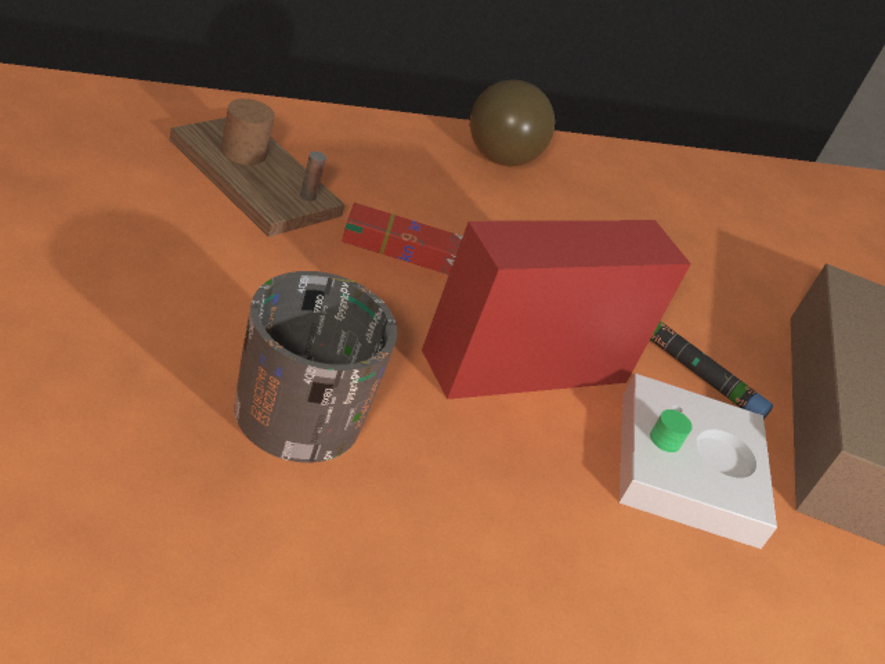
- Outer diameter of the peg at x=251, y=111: 3 centimeters
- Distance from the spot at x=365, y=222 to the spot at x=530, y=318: 13 centimeters
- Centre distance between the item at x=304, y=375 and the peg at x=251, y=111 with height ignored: 20 centimeters
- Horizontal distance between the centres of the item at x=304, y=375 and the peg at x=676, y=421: 18 centimeters
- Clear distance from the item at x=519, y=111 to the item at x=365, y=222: 10 centimeters
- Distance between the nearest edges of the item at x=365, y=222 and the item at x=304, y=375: 11 centimeters
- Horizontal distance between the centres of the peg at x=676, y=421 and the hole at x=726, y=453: 3 centimeters
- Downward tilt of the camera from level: 38 degrees
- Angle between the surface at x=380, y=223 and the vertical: 89 degrees
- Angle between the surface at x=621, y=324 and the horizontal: 90 degrees
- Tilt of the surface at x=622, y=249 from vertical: 90 degrees
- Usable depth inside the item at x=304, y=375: 5 centimeters
